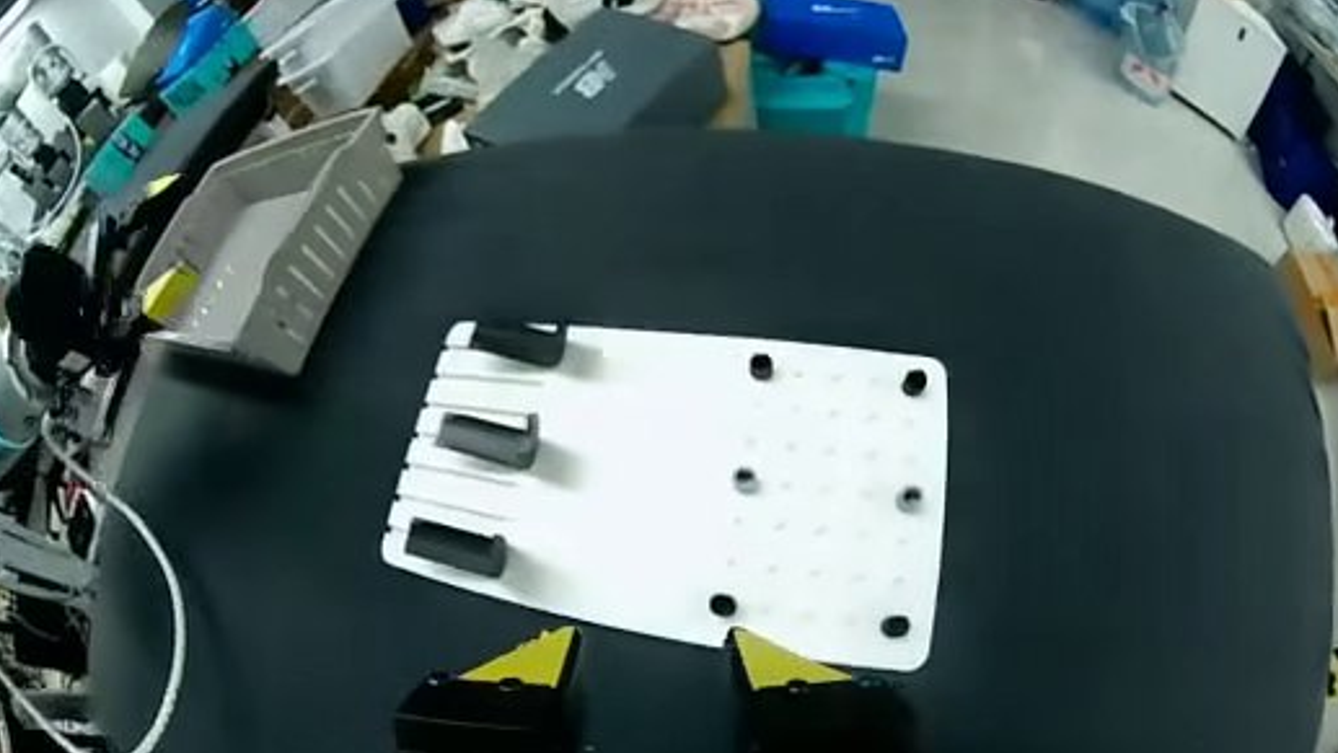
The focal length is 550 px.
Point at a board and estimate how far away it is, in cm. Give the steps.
Position in the image: (674, 474)
Endpoints: (652, 635), (690, 335)
Span in the image = √((690 - 652)² + (635 - 335)²) = 302 px
True span ≈ 15.8 cm
Distance = focal length · true span / span in the image = 550 · 15.8 / 302 = 28.8 cm
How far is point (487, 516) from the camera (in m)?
0.284
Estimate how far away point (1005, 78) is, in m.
1.340
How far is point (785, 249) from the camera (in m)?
0.315
